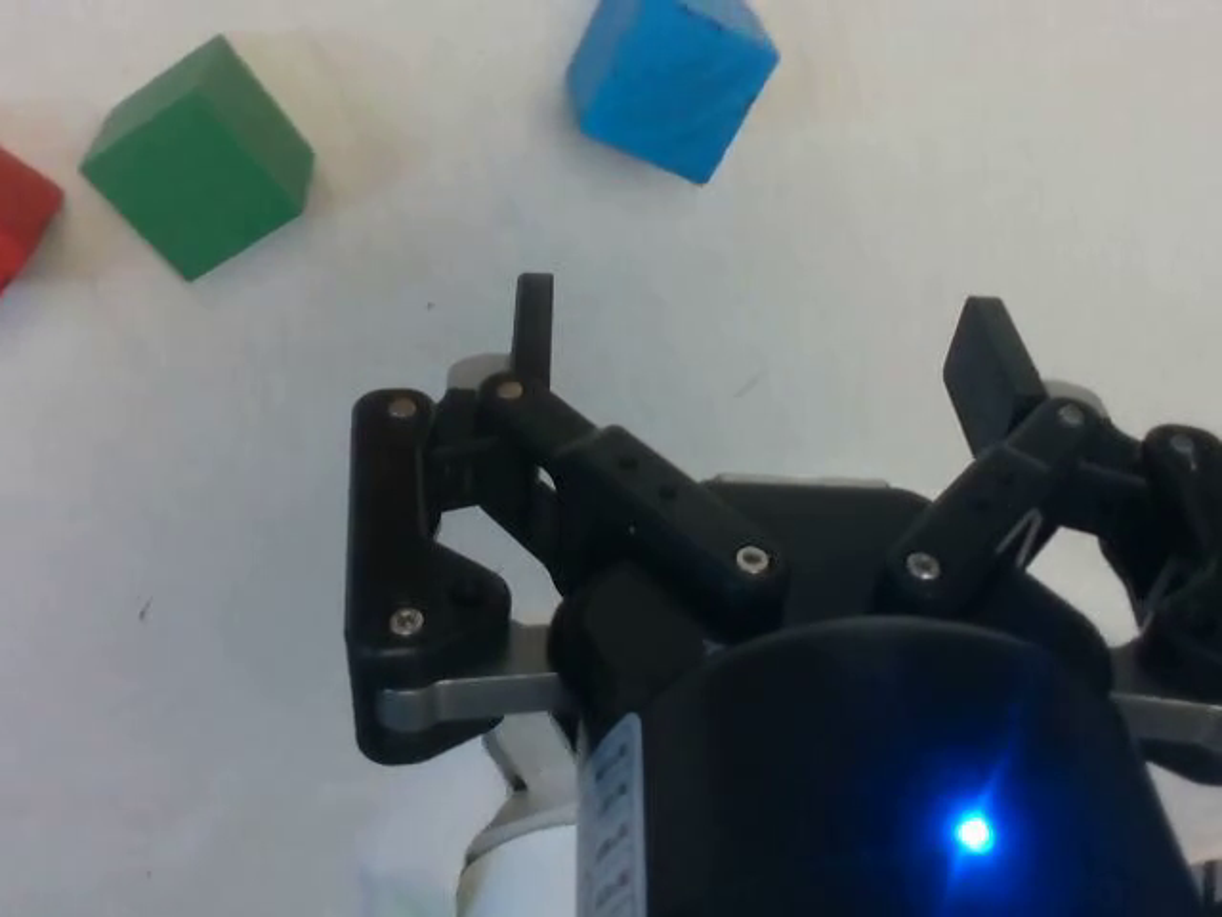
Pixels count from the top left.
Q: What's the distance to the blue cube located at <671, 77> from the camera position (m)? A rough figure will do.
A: ~0.37 meters
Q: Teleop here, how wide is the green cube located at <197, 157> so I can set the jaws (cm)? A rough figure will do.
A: ~7 centimeters
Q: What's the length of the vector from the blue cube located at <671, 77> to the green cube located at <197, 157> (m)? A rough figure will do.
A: ~0.15 meters
